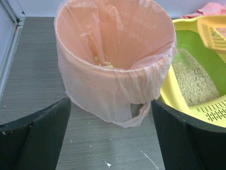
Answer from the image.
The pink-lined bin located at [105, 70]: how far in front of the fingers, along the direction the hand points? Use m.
0.080
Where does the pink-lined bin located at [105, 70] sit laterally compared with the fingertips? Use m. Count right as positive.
-0.010
